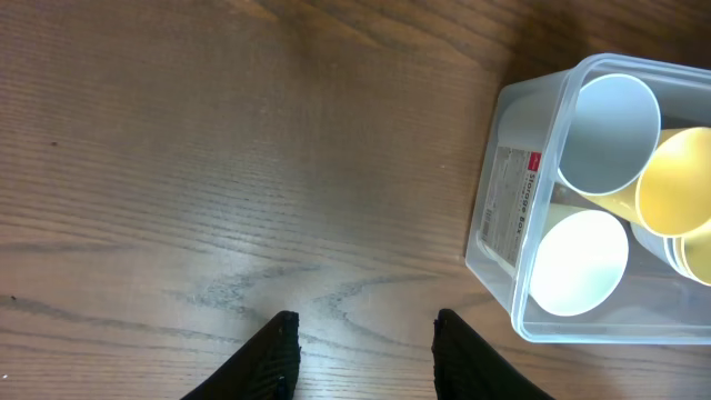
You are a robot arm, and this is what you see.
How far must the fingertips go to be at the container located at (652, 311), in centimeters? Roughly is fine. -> Estimated at 44 centimetres.
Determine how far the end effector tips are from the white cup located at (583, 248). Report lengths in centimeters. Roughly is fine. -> Around 21 centimetres, I'd say.
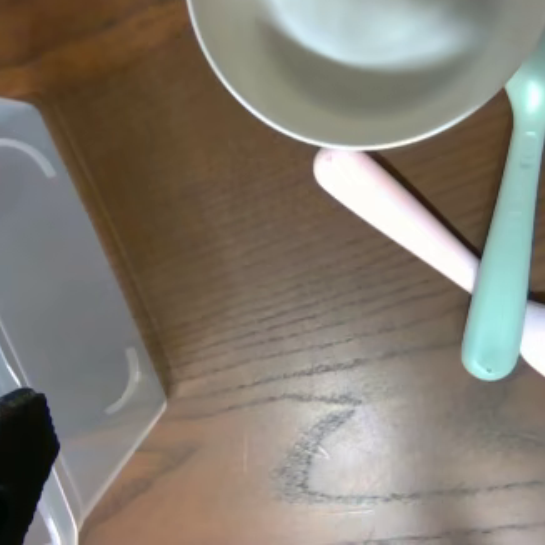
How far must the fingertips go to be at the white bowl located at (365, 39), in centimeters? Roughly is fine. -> Estimated at 17 centimetres.
